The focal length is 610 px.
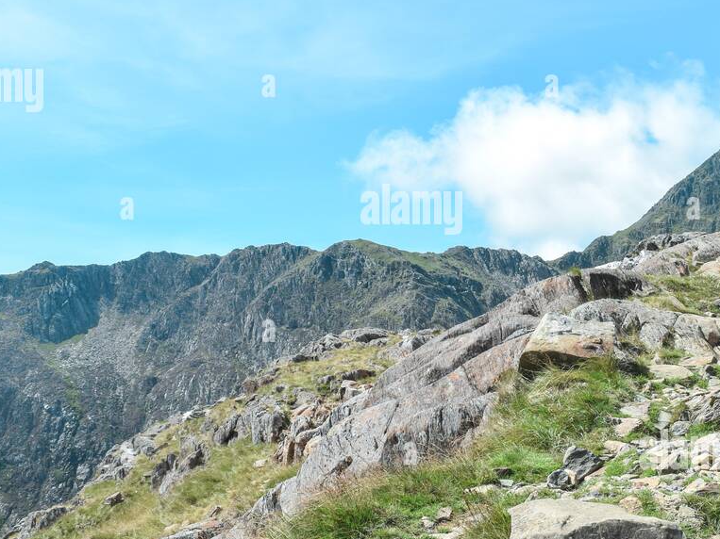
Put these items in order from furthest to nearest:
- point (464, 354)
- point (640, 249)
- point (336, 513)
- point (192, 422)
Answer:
1. point (192, 422)
2. point (640, 249)
3. point (464, 354)
4. point (336, 513)

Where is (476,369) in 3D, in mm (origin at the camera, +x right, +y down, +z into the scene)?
(3206, 2758, 16486)

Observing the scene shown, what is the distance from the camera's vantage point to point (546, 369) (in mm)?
14271

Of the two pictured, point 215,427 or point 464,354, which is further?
point 215,427

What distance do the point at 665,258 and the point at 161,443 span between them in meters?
55.3

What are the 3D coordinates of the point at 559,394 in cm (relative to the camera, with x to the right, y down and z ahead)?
(435, 273, 1298)

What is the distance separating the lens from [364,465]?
13.9 meters

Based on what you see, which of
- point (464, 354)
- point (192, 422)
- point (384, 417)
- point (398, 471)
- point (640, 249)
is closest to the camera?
point (398, 471)

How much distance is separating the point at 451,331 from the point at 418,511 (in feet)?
58.5

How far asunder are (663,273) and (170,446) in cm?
4873

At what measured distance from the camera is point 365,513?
30.9 ft

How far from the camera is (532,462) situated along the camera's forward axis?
10.6 metres

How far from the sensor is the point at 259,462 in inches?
1170

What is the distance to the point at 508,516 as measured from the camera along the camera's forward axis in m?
7.73

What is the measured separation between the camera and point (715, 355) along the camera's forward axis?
48.6 feet

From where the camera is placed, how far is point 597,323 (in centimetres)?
1569

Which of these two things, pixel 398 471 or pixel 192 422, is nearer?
pixel 398 471

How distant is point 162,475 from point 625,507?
43.6 m

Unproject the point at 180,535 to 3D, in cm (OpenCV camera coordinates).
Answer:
(-474, 714, 1695)

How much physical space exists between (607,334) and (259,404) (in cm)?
3107

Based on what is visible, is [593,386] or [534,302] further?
[534,302]

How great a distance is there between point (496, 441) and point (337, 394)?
23835 millimetres

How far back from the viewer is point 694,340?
15.8 metres
